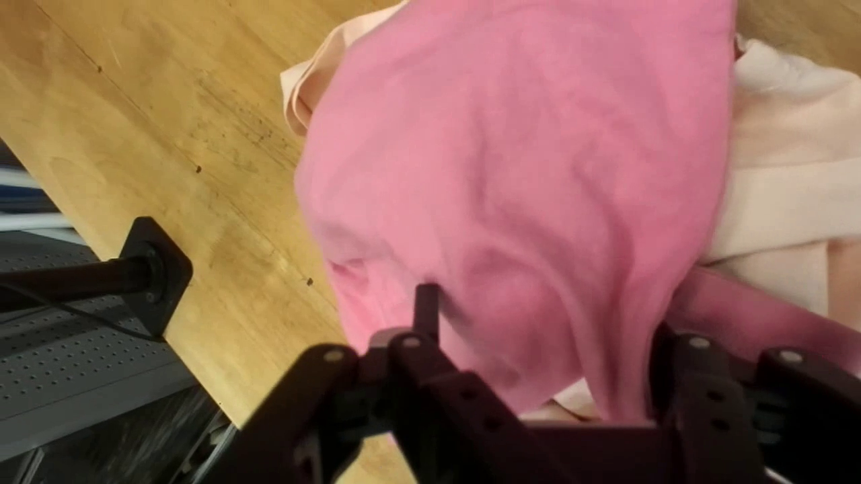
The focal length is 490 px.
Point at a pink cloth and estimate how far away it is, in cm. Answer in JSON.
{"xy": [515, 180], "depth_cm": 14.9}
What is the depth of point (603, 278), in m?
0.141
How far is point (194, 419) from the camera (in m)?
1.479
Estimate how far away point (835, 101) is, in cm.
13.9
